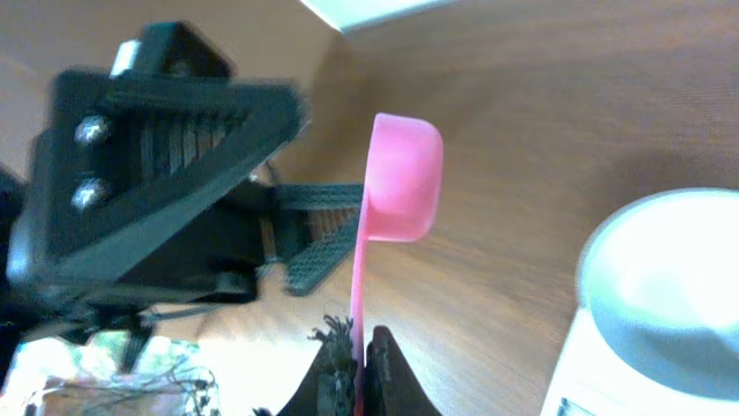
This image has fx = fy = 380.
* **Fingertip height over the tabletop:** 293 mm
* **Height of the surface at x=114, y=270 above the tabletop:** 342 mm
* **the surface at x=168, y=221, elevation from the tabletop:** 337 mm
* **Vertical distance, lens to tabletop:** 364 mm
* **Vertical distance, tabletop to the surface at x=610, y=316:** 69 mm
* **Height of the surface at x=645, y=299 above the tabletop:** 44 mm
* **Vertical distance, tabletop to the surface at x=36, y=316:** 347 mm
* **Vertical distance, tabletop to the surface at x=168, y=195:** 340 mm
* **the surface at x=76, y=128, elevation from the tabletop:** 365 mm
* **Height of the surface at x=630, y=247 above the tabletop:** 67 mm
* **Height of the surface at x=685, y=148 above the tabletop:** 0 mm
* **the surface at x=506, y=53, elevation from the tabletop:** 0 mm
